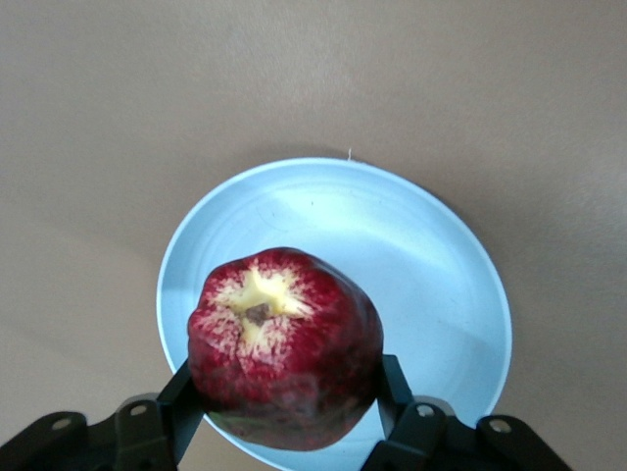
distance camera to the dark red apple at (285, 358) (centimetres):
10.7
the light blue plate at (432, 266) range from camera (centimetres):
19.9
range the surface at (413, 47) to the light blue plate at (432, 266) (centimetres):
10.9
